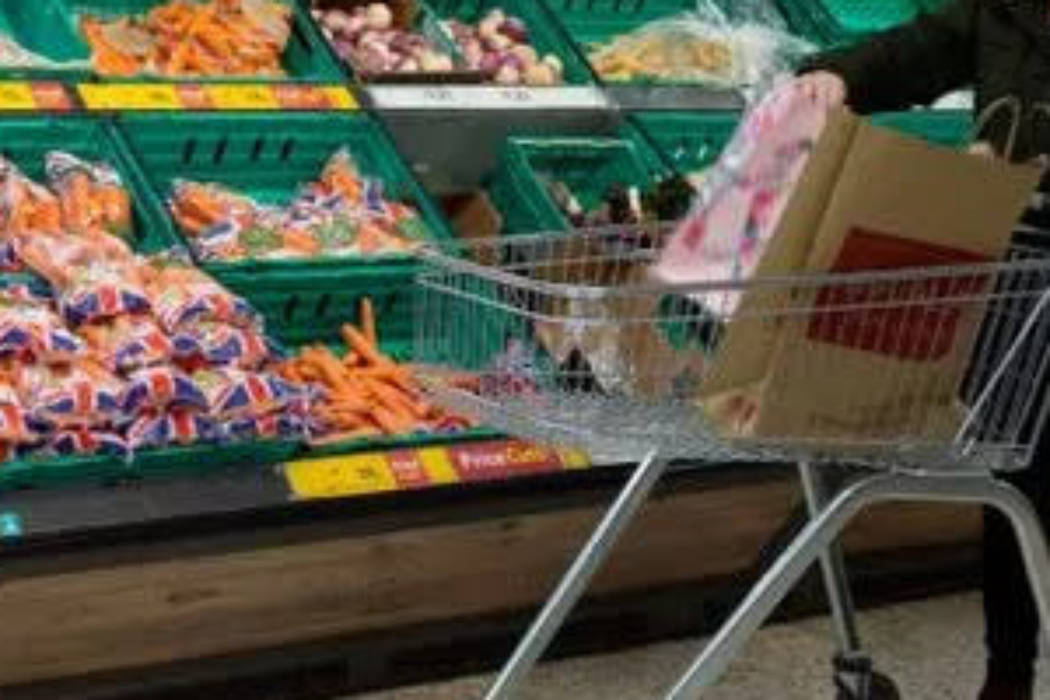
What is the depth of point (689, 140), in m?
4.816
